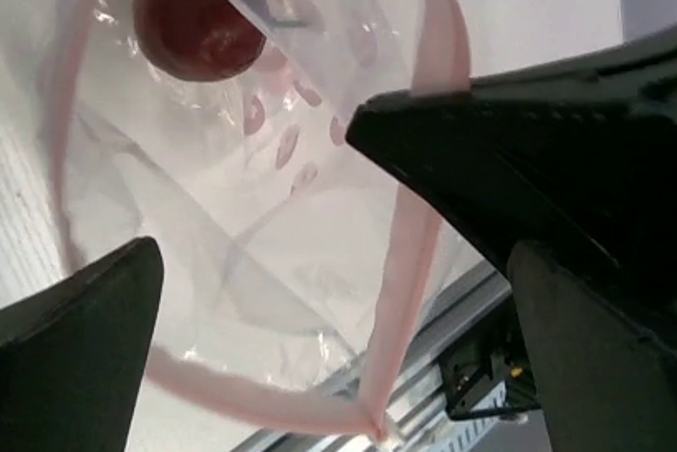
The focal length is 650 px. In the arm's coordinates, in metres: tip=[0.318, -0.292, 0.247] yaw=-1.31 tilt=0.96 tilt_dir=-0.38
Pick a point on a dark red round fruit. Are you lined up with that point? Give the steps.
Dark red round fruit: at (192, 35)
Spot straight below the gripper: (50, 154)
Gap right in the picture ≈ 0.053 m
Gap up in the picture ≈ 0.058 m
Picture right, in the arm's axes = (cos(yaw), sin(yaw)) = (cos(-1.31), sin(-1.31)) = (0.258, -0.966)
Picture up, in the arm's axes = (-sin(yaw), cos(yaw)) = (0.966, 0.258)
Move = gap right × picture right + gap up × picture up = 0.053 × (0.258, -0.966) + 0.058 × (0.966, 0.258) = (0.070, -0.036) m
Goal = tip + move = (0.318, -0.292) + (0.070, -0.036) = (0.388, -0.328) m
Distance to move = √(0.070² + (-0.036)²) = 0.079 m
Lined up (within 0.02 m)? 0.079 ≥ 0.02, so no
